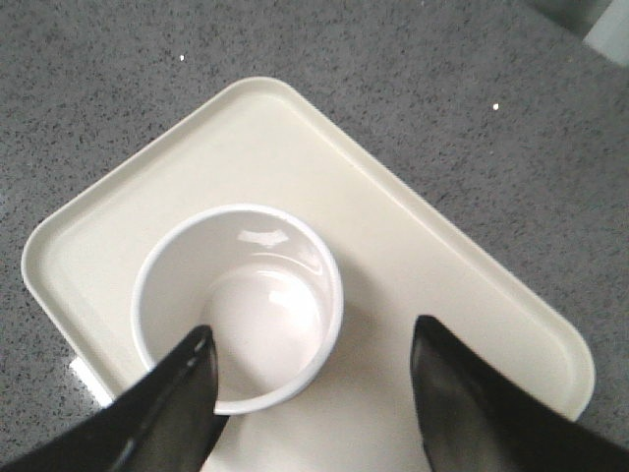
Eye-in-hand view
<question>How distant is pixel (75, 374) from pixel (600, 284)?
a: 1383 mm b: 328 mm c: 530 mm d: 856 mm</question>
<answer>b: 328 mm</answer>
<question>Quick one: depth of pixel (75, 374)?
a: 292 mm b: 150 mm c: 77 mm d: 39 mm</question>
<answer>a: 292 mm</answer>
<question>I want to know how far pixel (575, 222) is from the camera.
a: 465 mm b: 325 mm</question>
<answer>b: 325 mm</answer>
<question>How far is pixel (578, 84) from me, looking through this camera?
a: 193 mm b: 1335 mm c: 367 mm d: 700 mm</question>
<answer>c: 367 mm</answer>
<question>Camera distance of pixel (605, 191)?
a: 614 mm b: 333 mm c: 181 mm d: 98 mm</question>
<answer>b: 333 mm</answer>
